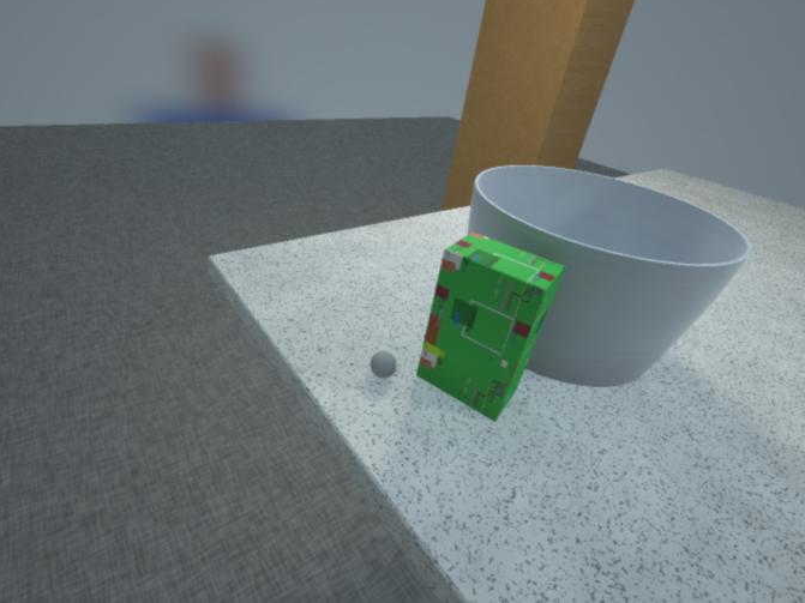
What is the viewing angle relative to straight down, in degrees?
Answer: 57
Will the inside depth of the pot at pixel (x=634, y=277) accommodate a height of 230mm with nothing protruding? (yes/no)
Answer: No
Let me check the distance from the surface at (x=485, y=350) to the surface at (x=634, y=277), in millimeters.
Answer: 130
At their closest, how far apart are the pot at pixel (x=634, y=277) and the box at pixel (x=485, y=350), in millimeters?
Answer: 17
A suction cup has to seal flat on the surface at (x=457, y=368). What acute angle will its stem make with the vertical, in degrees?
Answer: 90
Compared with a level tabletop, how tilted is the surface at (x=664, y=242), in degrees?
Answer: 83
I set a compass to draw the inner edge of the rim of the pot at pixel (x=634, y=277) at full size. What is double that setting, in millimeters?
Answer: 250
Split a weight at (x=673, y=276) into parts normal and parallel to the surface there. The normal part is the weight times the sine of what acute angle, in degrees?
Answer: 3
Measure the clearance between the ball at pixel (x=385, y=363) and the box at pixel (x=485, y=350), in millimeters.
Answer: 21
